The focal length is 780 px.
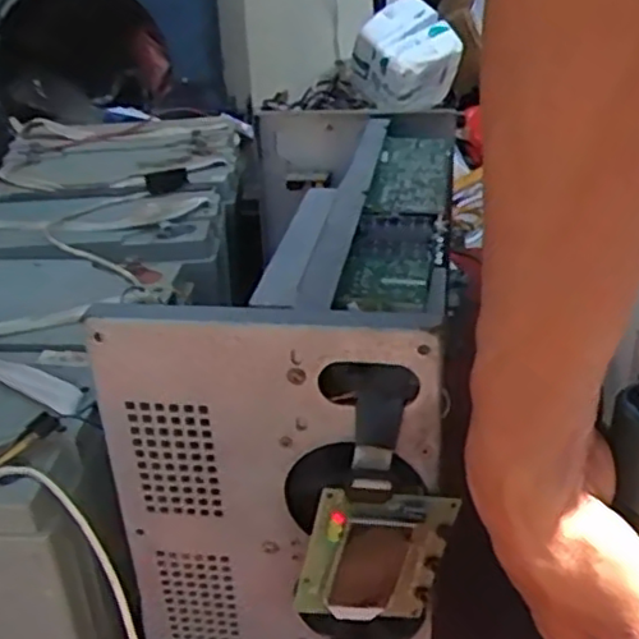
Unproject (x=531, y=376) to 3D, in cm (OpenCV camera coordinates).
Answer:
(7.8, 2.1, 28.9)

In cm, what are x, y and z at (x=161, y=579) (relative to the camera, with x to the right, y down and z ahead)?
(-9.6, 15.8, 46.7)

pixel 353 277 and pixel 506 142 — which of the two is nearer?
pixel 506 142

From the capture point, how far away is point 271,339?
0.373 metres

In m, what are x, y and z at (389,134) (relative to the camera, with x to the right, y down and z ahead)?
(0.060, -0.160, 0.679)

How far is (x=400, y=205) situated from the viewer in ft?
1.800

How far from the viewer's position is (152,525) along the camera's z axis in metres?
0.446

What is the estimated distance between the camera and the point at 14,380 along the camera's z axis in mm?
545

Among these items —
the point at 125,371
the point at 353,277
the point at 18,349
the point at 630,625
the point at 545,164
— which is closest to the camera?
the point at 545,164

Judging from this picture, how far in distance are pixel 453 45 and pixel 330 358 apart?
1.200m

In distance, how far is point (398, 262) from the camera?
0.461 meters

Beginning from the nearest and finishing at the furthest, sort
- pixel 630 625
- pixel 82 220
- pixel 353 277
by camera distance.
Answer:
pixel 630 625, pixel 353 277, pixel 82 220

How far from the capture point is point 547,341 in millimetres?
286

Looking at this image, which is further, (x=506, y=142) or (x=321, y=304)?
(x=321, y=304)

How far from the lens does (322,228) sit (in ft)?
1.600

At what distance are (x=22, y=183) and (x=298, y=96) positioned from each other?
0.916 meters

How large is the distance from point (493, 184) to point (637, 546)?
159 millimetres

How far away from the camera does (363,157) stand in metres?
0.631

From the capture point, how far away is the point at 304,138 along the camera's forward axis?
0.736m

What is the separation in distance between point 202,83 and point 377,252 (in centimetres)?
99.8

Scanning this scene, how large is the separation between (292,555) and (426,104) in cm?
121.0

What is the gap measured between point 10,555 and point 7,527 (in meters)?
0.021

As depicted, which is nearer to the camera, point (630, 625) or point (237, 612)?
point (630, 625)
